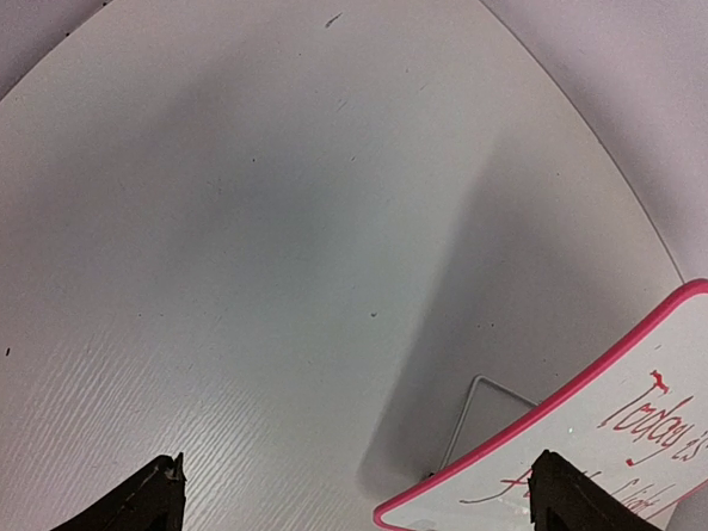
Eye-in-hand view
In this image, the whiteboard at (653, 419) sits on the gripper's right.
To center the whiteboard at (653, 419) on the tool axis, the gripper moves 19.4 centimeters right and 8.5 centimeters down.
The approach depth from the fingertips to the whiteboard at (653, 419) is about 8.5 centimeters.
